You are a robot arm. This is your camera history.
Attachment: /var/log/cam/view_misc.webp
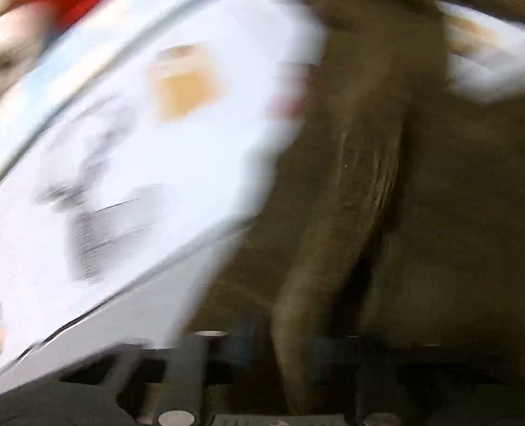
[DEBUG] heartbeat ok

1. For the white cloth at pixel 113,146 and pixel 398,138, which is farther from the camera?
My answer is the white cloth at pixel 113,146.
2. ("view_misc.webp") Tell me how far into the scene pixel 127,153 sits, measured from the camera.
That's 0.305 m.
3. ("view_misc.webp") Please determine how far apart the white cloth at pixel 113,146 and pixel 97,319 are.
Looks like 0.168 m.
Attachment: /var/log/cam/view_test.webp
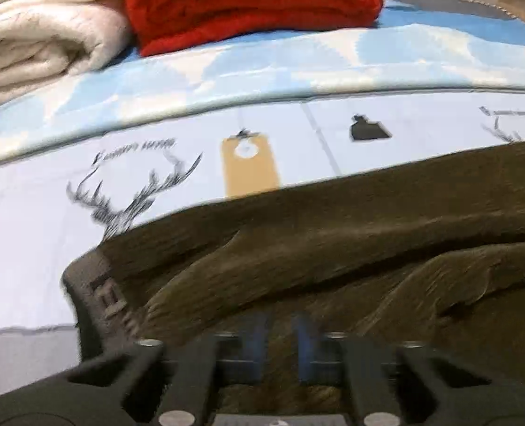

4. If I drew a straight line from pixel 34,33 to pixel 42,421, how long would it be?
Approximately 0.801 m.
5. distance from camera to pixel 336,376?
It's about 0.088 m away.
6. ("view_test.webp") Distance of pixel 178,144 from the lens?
Its depth is about 0.455 m.
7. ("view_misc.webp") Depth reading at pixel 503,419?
About 0.048 m from the camera.
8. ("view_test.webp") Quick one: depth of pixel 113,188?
Estimated at 0.405 m.
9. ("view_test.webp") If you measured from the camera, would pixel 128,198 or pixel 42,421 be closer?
Pixel 42,421, it seems.
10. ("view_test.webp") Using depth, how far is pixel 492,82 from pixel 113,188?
Approximately 0.690 m.
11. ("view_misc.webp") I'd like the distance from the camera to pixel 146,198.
0.271 m from the camera.
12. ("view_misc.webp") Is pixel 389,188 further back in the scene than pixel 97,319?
no
